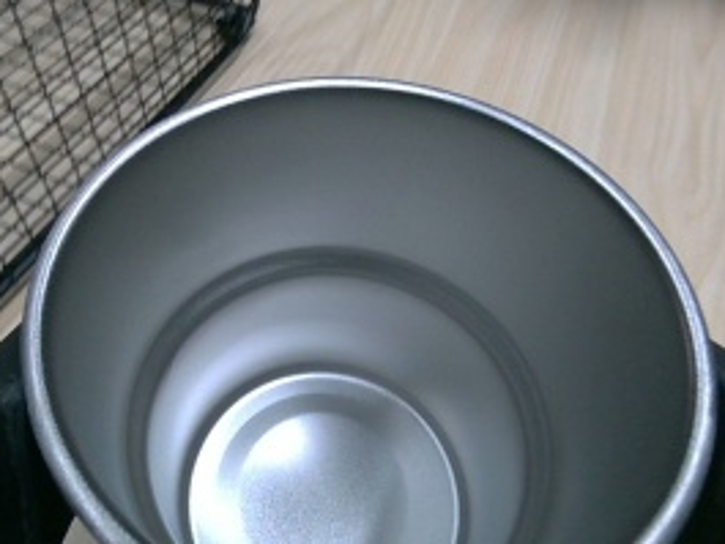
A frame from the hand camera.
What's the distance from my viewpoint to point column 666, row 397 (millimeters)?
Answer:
~67 mm.
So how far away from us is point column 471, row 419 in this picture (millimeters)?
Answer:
~103 mm.
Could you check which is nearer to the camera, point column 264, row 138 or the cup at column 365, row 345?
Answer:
Point column 264, row 138.
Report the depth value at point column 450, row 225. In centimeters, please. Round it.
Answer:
~10 cm.
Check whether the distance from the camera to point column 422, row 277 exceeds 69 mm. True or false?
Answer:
True.
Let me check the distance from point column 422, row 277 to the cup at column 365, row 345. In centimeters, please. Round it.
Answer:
~2 cm.
